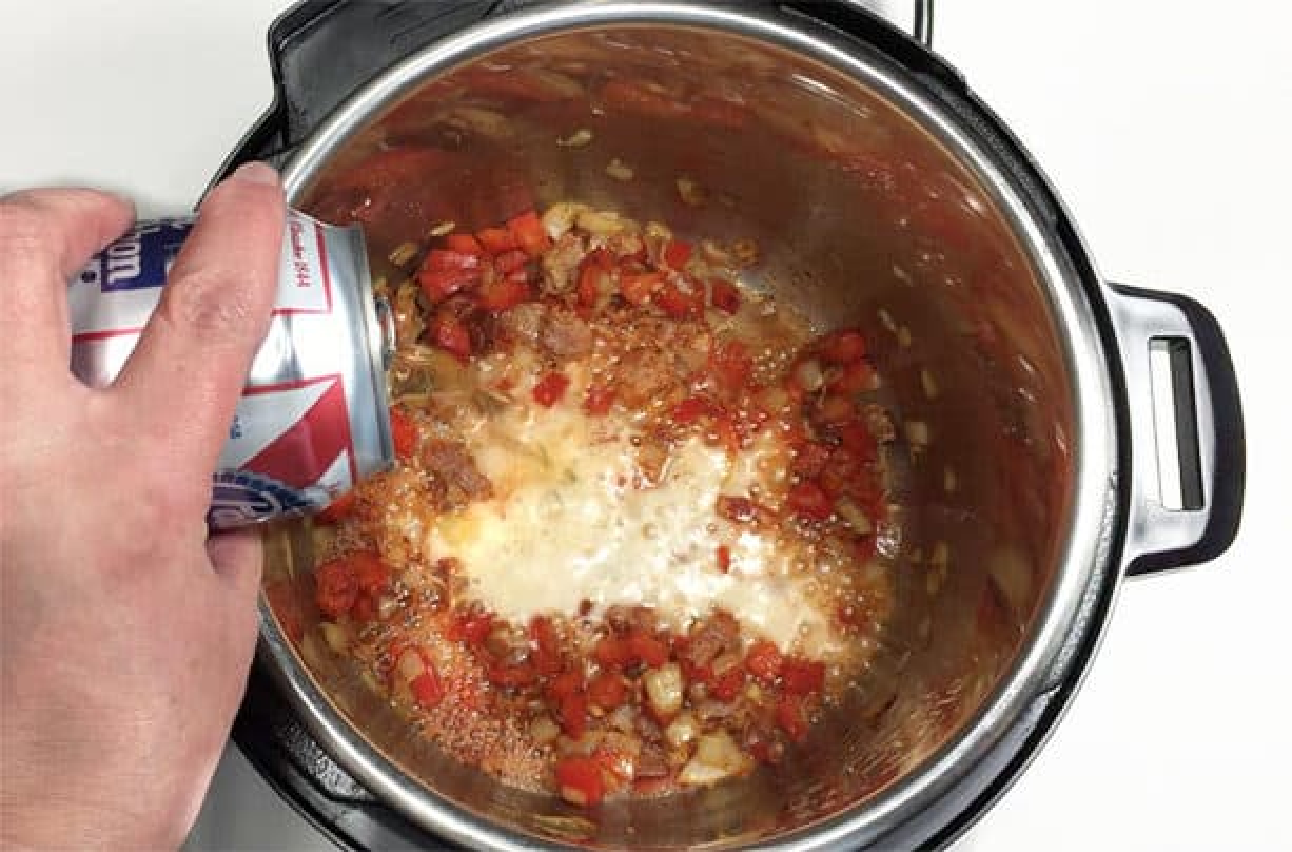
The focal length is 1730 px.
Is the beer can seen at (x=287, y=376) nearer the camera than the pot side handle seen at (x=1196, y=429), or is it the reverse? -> the beer can
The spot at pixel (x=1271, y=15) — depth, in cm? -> 59.4 centimetres
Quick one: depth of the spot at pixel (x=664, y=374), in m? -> 0.587 metres
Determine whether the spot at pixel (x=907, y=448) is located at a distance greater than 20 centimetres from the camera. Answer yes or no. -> yes
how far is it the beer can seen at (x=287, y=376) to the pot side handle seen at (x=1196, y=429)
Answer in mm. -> 245 millimetres
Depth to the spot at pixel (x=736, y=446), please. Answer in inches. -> 23.1 inches
